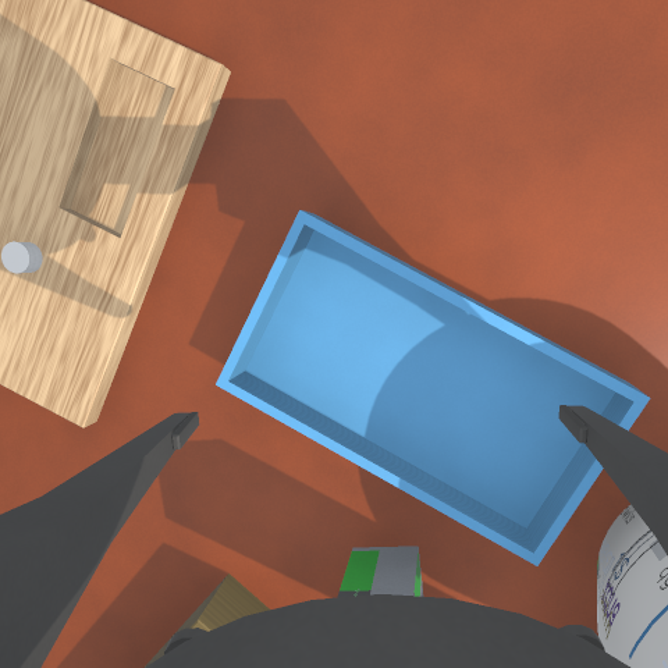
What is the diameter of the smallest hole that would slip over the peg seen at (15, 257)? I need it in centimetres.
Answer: around 1.2 centimetres
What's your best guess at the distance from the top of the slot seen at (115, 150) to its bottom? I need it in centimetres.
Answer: around 0.7 centimetres
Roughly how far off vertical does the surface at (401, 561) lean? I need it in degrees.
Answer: around 0°
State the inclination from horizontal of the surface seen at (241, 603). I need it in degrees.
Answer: around 90°
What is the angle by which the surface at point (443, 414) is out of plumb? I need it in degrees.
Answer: around 90°
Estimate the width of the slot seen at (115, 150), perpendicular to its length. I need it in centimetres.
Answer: around 2.7 centimetres
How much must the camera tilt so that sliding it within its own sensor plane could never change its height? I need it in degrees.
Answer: around 14°
